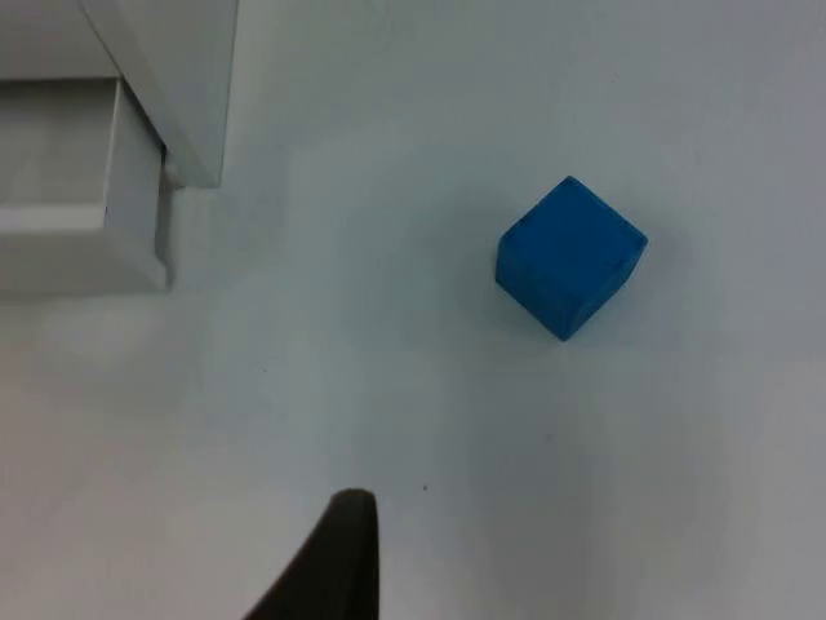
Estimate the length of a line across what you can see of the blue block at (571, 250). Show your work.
True size: about 6.3 cm
Edges: (520, 303), (613, 209)
Size in the image = sqrt((613 - 520)^2 + (303 - 209)^2) = 132 px
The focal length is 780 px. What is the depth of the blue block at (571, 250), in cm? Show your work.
Depth = focal length * true size / size in the image = 780 * 6.3 / 132 = 37.2 cm
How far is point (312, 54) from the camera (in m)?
0.46
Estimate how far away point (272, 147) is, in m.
0.44
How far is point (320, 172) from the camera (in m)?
0.43
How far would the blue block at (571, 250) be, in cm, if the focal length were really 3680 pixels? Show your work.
Depth = focal length * true size / size in the image = 3680 * 6.3 / 132 = 175.6 cm
